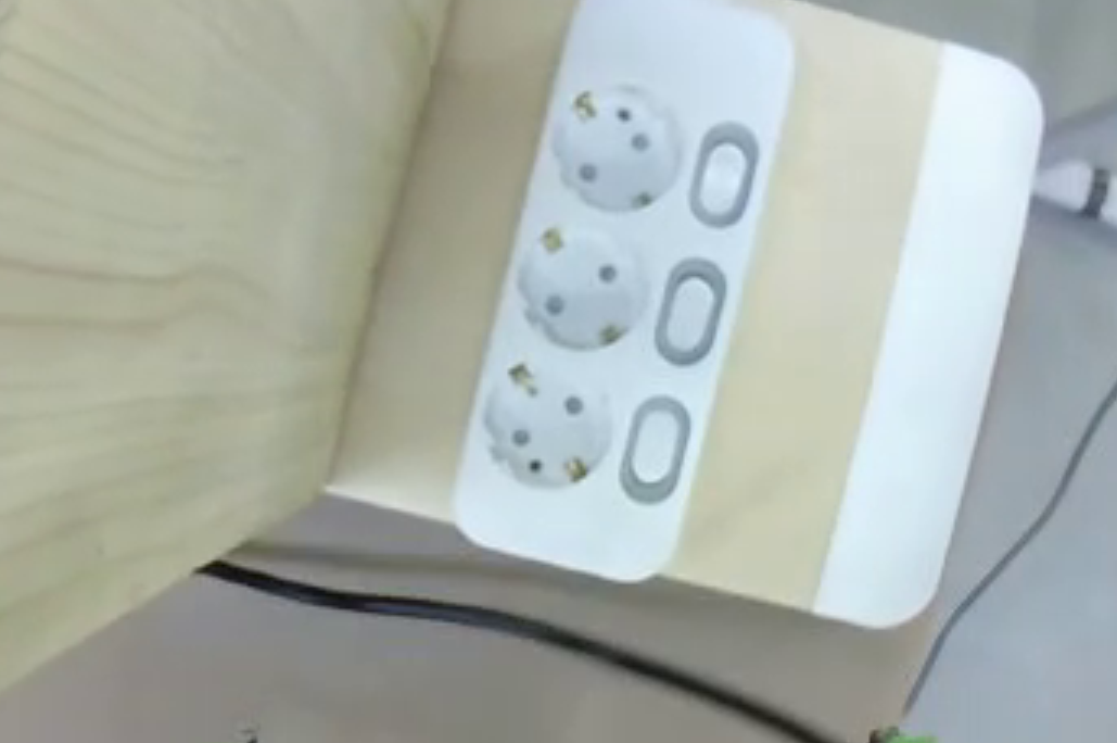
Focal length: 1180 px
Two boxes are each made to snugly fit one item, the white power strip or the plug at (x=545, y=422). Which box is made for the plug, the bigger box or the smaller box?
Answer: the smaller box
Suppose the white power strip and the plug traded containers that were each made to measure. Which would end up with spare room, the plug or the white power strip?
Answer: the plug
